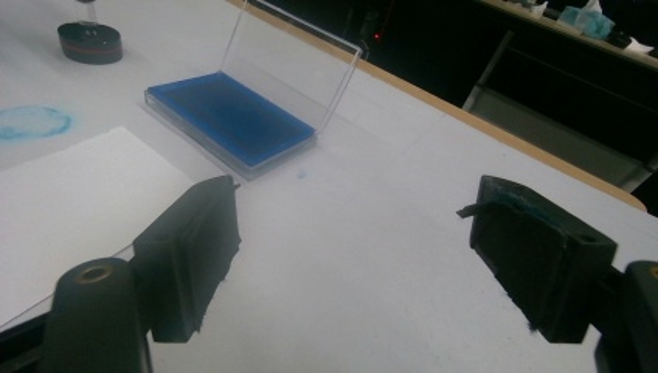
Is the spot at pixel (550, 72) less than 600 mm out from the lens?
No.
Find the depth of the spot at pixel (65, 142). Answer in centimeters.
~24.8 cm.
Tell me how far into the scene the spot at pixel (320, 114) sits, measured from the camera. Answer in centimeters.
~32.4 cm.
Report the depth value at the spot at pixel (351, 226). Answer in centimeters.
~25.6 cm.
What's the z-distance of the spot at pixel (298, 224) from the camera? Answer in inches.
~9.6 in.
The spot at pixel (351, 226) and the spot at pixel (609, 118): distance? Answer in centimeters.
~164.0 cm.
